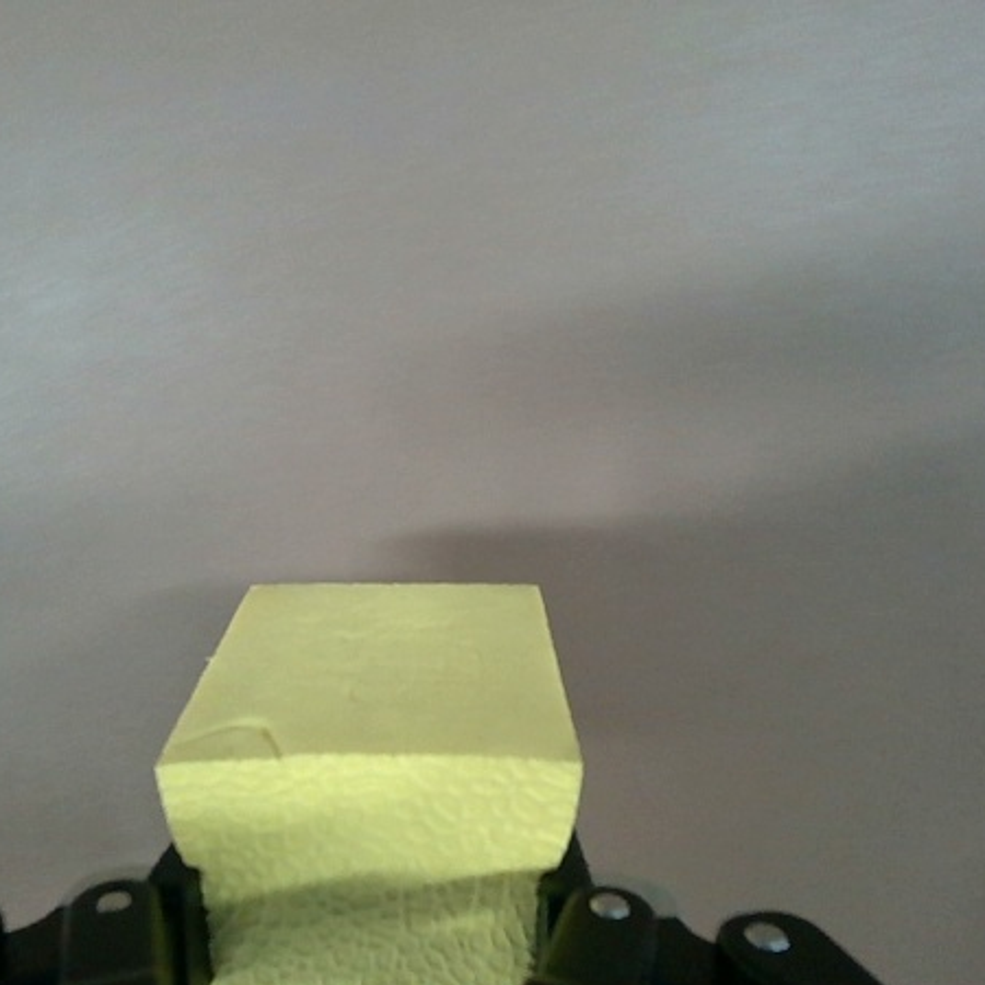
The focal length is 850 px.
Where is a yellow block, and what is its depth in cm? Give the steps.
Location: (371, 765)
Edges: (167, 817), (574, 817)
Apparent size = 574 - 167 = 407 px
Physical size: about 5.9 cm
Depth = focal length * physical size / apparent size = 850 * 5.9 / 407 = 12.3 cm
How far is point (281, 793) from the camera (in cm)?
12.0
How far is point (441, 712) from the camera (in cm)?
12.8
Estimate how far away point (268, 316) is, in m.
0.225
